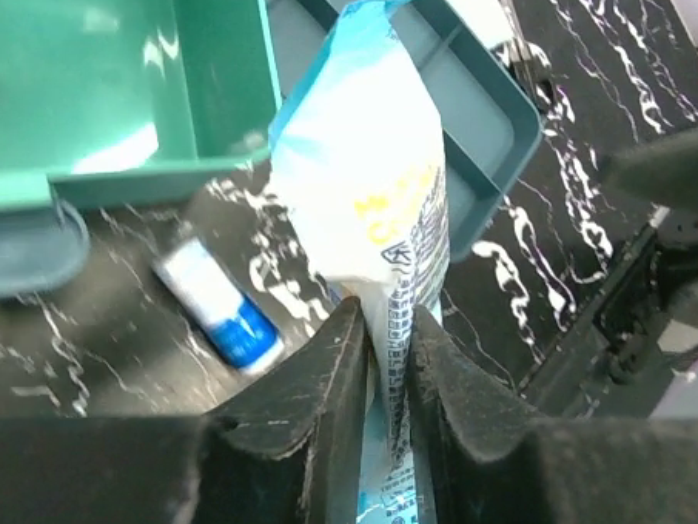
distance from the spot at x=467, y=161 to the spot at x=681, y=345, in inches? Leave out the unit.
12.2

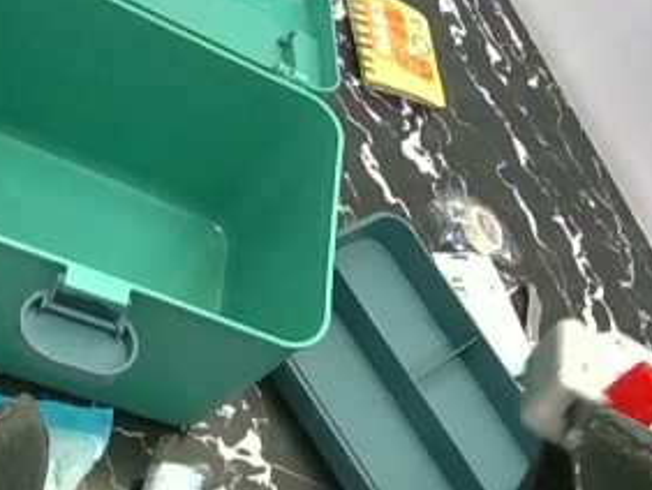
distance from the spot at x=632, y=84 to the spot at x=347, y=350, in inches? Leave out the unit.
18.5

